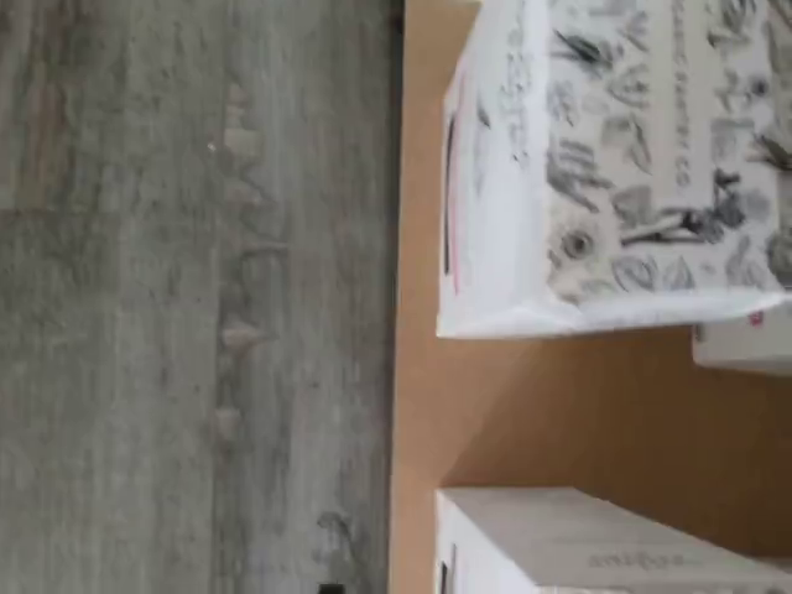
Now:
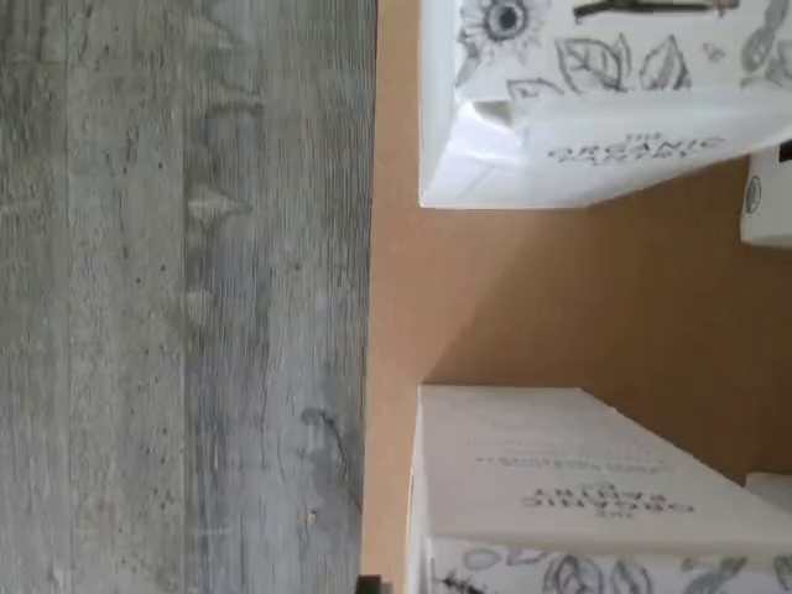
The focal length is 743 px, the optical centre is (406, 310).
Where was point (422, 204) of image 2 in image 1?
[438, 334]
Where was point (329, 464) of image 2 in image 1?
[342, 566]
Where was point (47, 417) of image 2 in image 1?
[83, 529]
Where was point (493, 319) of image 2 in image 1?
[498, 431]
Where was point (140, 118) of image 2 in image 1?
[182, 259]
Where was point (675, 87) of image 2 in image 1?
[686, 287]
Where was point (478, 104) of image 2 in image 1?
[560, 294]
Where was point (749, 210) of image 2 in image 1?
[700, 340]
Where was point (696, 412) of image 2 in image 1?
[666, 507]
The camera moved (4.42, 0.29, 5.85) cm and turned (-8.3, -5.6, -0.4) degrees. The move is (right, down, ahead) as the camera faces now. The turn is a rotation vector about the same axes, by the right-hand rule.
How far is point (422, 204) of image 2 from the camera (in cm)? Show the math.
In image 1: (438, 334)
Lens distortion: small
Corrected for the turn = (438, 334) rotated by (8.3, 5.6, 0.4) degrees = (512, 226)
Disparity in x = 512 - 422 = 90 px
Pixels from centre = 512 - 406 = 106 px
Depth = (focal length * move right - pixels from centre * move ahead) / disparity = (743 * 4.42 - 106 * 5.85) / 90 = (3284.06 - 620.1) / 90 = 2663.96 / 90 = 29.6 cm
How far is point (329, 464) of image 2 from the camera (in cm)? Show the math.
In image 1: (342, 566)
Lens distortion: small
Corrected for the turn = (342, 566) rotated by (8.3, 5.6, 0.4) degrees = (415, 450)
Disparity in x = 415 - 329 = 86 px
Pixels from centre = 415 - 406 = 9 px
Depth = (focal length * move right - pixels from centre * move ahead) / disparity = (743 * 4.42 - 9 * 5.85) / 86 = (3284.06 - 52.65) / 86 = 3231.41 / 86 = 37.6 cm
